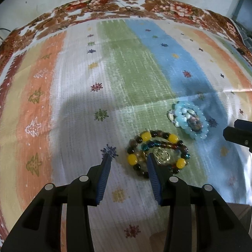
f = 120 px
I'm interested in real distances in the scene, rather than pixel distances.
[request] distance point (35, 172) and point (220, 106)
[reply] Somewhere around 363 mm.
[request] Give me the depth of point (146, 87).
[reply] It's roughly 197 mm from the lens.
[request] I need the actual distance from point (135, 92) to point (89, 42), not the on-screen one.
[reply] Approximately 212 mm.
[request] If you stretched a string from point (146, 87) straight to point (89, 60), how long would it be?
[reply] ~140 mm
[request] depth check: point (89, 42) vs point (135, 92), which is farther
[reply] Looks like point (89, 42).
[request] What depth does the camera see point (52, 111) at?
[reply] The depth is 176 mm.
